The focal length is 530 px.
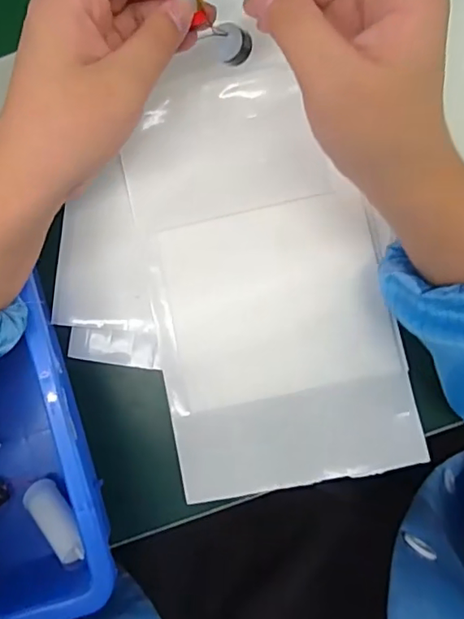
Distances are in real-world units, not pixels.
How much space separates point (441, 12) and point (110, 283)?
0.776ft

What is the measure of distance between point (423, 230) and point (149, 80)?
15.8cm

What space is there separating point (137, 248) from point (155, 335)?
0.057 metres

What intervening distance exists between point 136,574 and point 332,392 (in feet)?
0.574

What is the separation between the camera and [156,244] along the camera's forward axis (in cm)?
34.5

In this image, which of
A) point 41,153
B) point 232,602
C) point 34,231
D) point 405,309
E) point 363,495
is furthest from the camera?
point 363,495

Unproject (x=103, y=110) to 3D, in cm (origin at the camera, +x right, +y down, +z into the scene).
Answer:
(-6.1, -9.4, 24.0)

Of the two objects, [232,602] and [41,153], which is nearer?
[41,153]

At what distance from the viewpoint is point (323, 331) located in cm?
34.8

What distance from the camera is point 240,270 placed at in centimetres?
34.5

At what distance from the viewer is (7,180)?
232 mm

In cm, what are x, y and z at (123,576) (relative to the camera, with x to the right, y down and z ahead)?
(-7.2, 17.3, 37.0)

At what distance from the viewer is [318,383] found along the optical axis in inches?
13.77

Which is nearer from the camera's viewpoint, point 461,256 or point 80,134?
point 80,134

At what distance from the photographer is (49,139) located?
0.230 meters

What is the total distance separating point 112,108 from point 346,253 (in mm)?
174

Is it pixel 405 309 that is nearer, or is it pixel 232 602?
pixel 405 309

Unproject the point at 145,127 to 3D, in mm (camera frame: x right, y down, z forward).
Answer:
(-57, -120, 335)

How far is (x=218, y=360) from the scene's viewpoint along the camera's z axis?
1.137 feet

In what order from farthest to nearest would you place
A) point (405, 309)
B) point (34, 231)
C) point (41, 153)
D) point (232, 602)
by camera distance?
point (232, 602), point (405, 309), point (34, 231), point (41, 153)

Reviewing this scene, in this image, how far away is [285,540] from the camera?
0.403 metres

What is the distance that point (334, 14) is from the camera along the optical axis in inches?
10.19

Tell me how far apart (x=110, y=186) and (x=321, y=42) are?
172 mm
